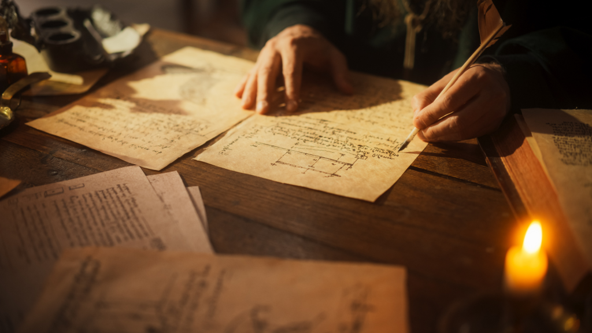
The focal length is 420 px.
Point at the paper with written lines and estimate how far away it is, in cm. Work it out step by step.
Pixel: (328, 139)
Edges: (195, 158), (412, 126)
Apparent span = √((412 - 195)² + (158 - 126)²) = 219 px
Actual span ≈ 25.0 cm
Distance from the camera = focal length × actual span / apparent span = 420 × 25.0 / 219 = 47.9 cm
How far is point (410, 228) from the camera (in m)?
0.37
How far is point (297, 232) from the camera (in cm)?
36.5
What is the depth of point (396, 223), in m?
0.37
